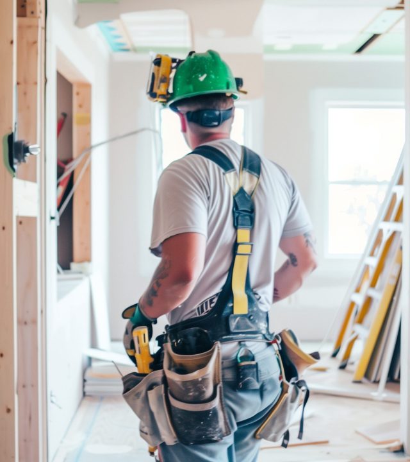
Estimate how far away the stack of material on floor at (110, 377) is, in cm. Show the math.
Edges: (85, 371), (135, 370)
Actual size ≈ 36.6 cm
Apparent size = √((135 − 85)² + (371 − 370)²) = 50 px
Focal length ≈ 600 px
Distance = focal length × actual size / apparent size = 600 × 36.6 / 50 = 439.2 cm
